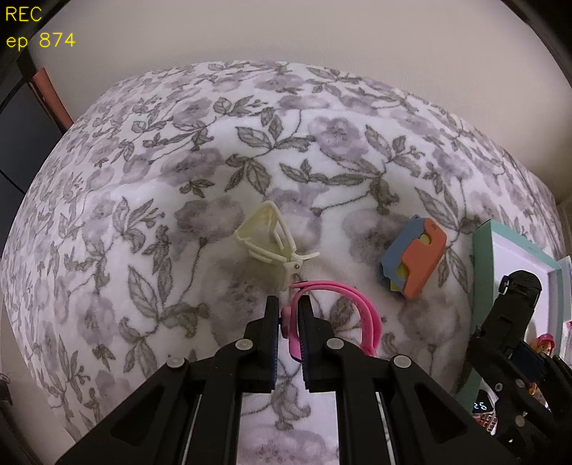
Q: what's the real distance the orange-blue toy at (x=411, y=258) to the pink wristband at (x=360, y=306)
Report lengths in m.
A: 0.060
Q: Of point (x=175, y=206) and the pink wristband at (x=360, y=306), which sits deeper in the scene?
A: point (x=175, y=206)
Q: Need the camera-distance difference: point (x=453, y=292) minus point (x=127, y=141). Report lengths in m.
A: -0.090
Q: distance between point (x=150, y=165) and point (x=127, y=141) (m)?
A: 0.103
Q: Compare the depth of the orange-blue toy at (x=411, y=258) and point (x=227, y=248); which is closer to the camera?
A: orange-blue toy at (x=411, y=258)
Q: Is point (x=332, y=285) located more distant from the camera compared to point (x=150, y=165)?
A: nope
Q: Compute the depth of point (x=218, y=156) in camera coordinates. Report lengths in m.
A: 0.214
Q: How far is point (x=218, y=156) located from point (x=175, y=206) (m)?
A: 0.071
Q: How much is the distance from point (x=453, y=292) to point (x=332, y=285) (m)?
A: 0.127
